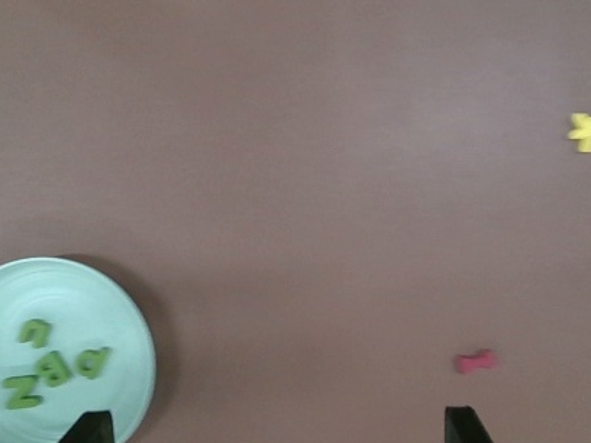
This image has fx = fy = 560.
Point (290, 54) — depth in m? Round it.
About 0.52 m

Estimate the distance between the camera and point (0, 10). Answer in m. Round it.
About 0.53 m

In the actual world, point (0, 10) is how far from point (45, 271) in m? Round it.
About 0.25 m

what depth is point (471, 139) at
Answer in m. Round it.
About 0.51 m

Range to point (472, 239) in m? Round it.
About 0.52 m

What is the distance between the camera and point (45, 271) in m? Round it.
About 0.53 m

What depth would a depth sensor at the camera report for point (168, 326) in m? Round it.
About 0.54 m

